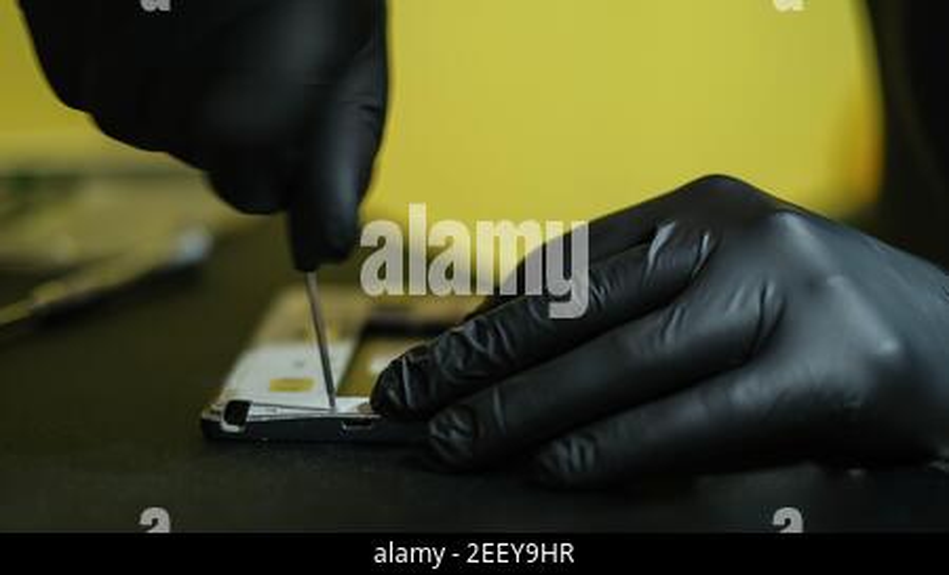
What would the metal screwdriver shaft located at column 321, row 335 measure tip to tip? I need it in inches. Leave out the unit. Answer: 1.5
